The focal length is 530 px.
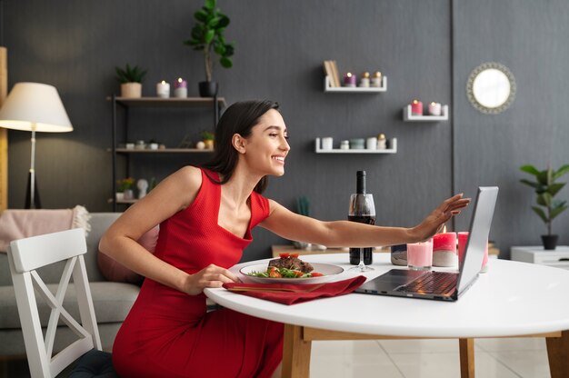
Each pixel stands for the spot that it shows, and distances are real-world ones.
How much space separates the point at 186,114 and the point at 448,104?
2.30m

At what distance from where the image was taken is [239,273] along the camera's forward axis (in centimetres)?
131

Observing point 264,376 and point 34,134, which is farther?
point 34,134

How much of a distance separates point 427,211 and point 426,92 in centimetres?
105

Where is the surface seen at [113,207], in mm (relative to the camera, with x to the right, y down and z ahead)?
(-1386, 151, 4277)

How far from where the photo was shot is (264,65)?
461 cm

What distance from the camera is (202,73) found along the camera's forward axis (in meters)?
4.57

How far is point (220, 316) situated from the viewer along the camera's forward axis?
1351 mm

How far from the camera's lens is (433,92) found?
466cm

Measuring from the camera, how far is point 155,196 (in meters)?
1.39

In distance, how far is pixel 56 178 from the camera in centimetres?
452

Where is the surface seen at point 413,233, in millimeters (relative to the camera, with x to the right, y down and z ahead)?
(355, 124, 1457)

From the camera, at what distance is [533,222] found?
4695mm

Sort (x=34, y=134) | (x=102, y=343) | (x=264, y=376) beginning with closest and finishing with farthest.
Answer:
1. (x=264, y=376)
2. (x=102, y=343)
3. (x=34, y=134)

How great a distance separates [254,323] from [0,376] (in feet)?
5.88

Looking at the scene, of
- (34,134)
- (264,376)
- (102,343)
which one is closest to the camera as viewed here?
(264,376)

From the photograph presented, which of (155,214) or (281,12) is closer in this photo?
(155,214)

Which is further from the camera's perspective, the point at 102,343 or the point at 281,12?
the point at 281,12

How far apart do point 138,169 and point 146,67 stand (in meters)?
0.88

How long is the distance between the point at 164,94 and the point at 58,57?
1071 mm

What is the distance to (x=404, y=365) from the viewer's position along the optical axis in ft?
8.98

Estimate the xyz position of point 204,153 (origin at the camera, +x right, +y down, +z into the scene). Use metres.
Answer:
(-0.69, -0.31, 4.54)

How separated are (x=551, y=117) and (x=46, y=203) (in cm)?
448
